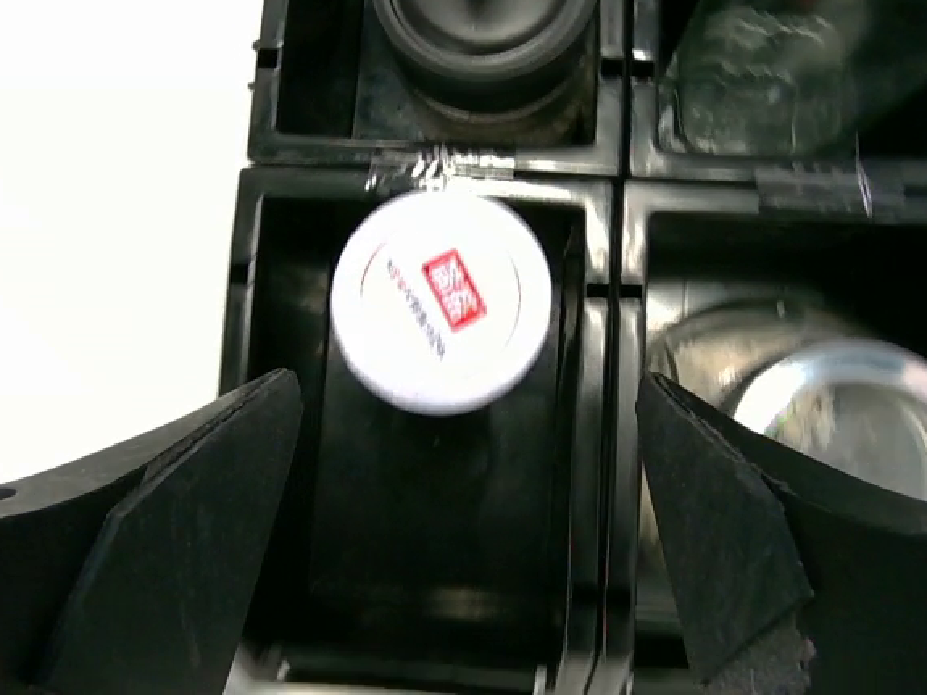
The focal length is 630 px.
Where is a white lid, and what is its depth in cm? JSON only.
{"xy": [440, 282], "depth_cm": 17.3}
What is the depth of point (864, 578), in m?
0.06
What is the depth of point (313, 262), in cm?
23.0
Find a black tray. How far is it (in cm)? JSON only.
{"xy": [326, 86], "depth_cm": 24.4}
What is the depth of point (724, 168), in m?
0.19
